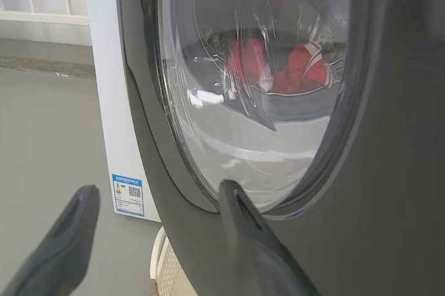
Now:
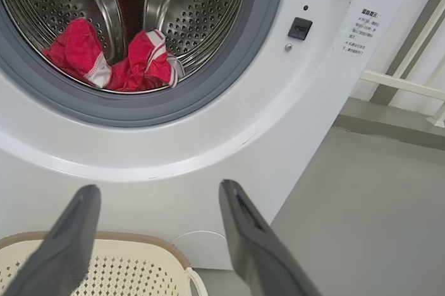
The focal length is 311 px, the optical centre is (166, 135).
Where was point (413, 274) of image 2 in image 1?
out of view
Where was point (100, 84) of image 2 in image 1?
[264, 89]
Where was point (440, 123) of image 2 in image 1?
out of view
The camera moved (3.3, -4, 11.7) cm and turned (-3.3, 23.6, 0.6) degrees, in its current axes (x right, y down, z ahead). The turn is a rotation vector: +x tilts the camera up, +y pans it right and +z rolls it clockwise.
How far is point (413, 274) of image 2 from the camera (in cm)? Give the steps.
In image 1: out of view, so can't triangulate
Estimated depth ≈ 69.1 cm
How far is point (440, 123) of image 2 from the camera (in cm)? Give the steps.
In image 1: out of view, so can't triangulate
Estimated depth ≈ 129.1 cm
